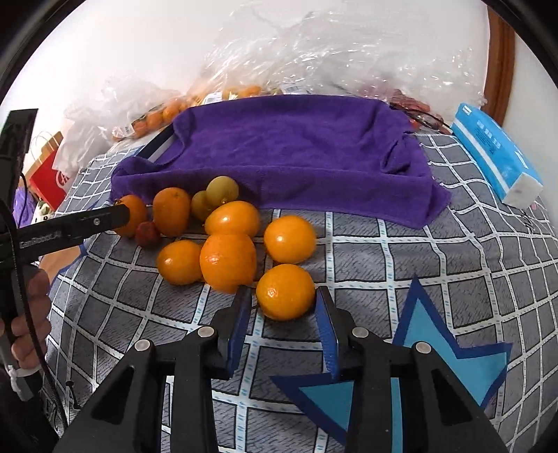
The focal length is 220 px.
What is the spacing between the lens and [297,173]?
0.498 feet

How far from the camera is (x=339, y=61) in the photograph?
23.0 centimetres

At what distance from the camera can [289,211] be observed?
0.17 m

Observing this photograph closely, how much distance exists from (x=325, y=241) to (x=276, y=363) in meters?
0.09

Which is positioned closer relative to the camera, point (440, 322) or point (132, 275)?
point (440, 322)

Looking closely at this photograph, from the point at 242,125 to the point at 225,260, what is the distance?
0.25 meters

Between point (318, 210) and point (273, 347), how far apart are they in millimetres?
107

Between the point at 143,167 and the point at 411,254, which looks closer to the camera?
the point at 411,254

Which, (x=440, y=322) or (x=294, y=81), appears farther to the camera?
(x=294, y=81)

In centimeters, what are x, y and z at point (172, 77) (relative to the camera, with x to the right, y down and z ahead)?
(-27.4, -39.6, 37.1)

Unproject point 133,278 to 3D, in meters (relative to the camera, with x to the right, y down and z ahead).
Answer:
(-0.126, 0.035, 0.147)

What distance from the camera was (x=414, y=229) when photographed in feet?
0.49

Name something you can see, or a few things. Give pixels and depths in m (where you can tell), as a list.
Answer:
- blue tissue pack (495, 156)
- grey checked cloth (383, 251): 0.140 m
- red bag (48, 177)

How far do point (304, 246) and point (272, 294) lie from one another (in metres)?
0.04

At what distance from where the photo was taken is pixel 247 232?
0.490ft

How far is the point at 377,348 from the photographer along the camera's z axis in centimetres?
6.2

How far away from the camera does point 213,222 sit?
0.15 meters

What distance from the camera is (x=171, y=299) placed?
0.14m
